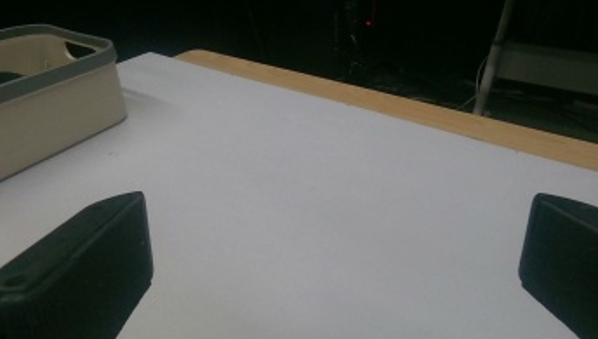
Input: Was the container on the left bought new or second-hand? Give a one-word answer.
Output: Unknown
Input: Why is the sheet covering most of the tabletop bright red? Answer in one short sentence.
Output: The sheet isn't red; it's plain white or pale grey.
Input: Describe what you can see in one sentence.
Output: Between my two dark gripper fingers is an empty stretch of pale sheet on a light wooden table, with a cream, grey-rimmed container at the left and a dark background behind.
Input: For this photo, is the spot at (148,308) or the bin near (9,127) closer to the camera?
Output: spot at (148,308)
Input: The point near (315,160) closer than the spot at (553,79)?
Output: yes
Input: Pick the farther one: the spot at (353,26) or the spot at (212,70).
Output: spot at (353,26)
